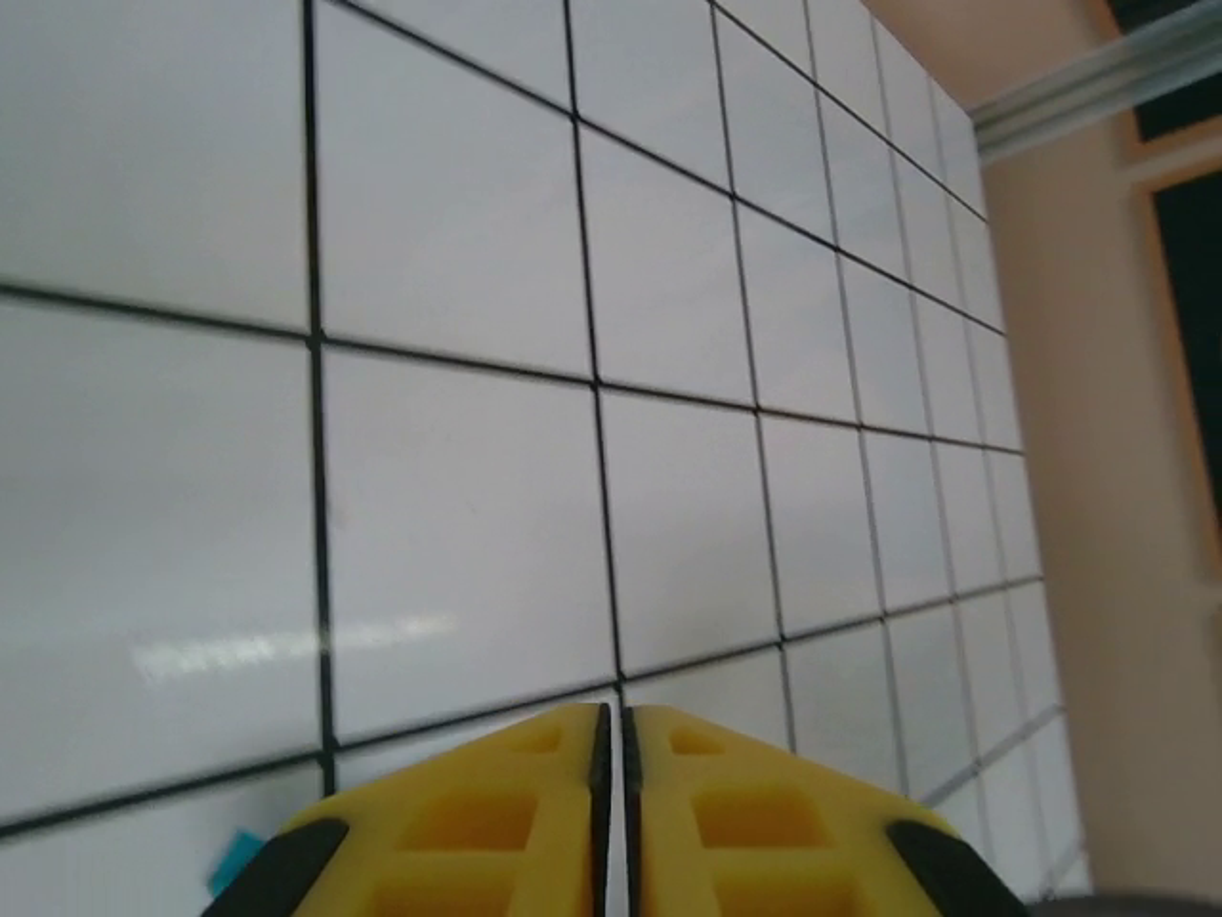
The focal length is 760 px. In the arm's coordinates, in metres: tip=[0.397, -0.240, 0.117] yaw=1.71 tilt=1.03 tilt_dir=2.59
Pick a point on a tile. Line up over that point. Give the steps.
Tile: at (159, 658)
Spot straight below the gripper: (259, 702)
Gap right in the picture ≈ -0.022 m
Gap up in the picture ≈ 0.009 m
Picture right, in the arm's axes = (cos(yaw), sin(yaw)) = (cos(1.71), sin(1.71)) = (-0.139, 0.990)
Picture up, in the arm's axes = (-sin(yaw), cos(yaw)) = (-0.990, -0.139)
Move = gap right × picture right + gap up × picture up = -0.022 × (-0.139, 0.990) + 0.009 × (-0.990, -0.139) = (-0.006, -0.023) m
New position = tip + move = (0.397, -0.240) + (-0.006, -0.023) = (0.391, -0.263) m
Length of the move = √((-0.006)² + (-0.023)²) = 0.024 m
Already lined up (within 0.02 m)? 0.024 ≥ 0.02, so no
